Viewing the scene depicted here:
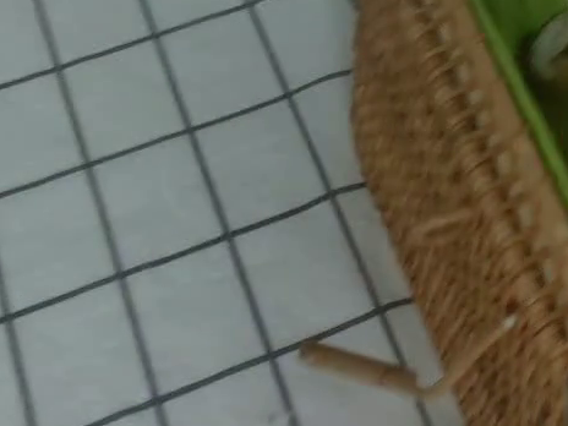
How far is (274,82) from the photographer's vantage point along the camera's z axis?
0.449 m

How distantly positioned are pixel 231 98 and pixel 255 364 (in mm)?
115

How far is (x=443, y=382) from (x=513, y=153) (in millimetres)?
116

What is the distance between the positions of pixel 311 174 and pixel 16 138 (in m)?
0.119

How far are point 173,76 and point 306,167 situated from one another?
0.236 ft

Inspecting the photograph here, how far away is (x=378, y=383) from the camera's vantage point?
377mm

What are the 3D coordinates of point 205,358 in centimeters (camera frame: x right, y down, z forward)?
(-2.7, 5.1, 39.0)

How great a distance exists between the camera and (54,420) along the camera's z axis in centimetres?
38.3

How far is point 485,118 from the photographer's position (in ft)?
0.887

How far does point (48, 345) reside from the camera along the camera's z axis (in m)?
0.397

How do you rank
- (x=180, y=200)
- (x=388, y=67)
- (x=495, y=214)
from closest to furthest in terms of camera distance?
(x=495, y=214)
(x=388, y=67)
(x=180, y=200)

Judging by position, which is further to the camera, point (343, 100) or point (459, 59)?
point (343, 100)

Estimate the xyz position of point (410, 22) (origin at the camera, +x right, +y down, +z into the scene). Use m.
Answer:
(0.033, -0.050, 0.291)

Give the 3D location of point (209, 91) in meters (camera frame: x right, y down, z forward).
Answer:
(-0.030, -0.049, 0.449)

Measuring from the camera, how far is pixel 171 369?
0.389m

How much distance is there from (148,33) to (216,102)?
0.156 ft

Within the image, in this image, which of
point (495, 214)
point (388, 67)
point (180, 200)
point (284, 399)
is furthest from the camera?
point (180, 200)

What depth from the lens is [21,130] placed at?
44.7 centimetres

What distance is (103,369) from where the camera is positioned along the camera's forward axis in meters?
0.391

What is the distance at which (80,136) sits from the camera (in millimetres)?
443

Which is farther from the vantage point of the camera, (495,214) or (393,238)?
(393,238)

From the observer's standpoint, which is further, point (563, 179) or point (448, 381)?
point (448, 381)

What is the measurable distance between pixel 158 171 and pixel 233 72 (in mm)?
54
